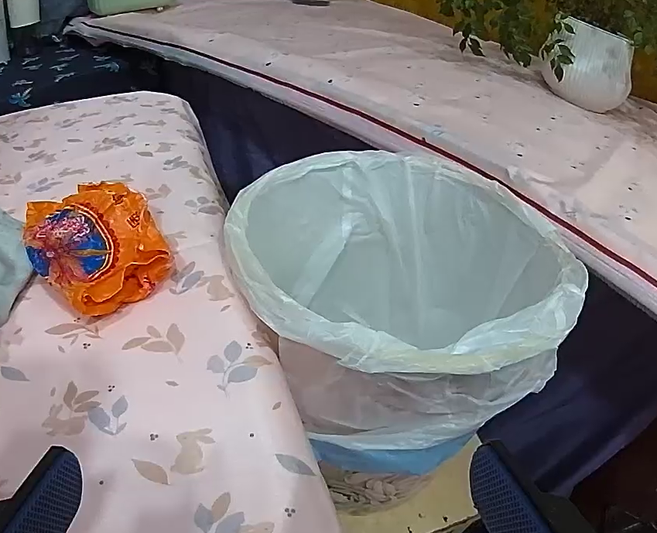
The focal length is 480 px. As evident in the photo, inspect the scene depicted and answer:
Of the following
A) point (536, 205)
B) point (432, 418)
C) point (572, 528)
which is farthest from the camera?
point (536, 205)

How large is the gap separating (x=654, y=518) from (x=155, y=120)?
772mm

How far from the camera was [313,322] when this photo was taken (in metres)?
0.24

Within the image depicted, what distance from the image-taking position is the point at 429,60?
0.69m

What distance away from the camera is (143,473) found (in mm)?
186

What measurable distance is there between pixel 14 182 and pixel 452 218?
408mm

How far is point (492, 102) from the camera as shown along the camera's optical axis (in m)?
0.56

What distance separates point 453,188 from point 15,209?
382mm

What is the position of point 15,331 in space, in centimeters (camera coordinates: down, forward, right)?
(3.5, 23.9, -18.5)

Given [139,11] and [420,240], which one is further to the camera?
[139,11]

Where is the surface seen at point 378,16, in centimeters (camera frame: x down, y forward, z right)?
(-59.0, 102.0, 12.8)

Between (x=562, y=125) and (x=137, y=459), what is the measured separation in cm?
59.8

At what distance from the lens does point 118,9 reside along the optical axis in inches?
34.57

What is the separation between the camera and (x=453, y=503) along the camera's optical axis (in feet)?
1.43

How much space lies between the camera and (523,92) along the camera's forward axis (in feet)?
2.12

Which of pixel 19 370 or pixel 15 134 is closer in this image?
pixel 19 370

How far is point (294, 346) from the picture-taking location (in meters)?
0.26
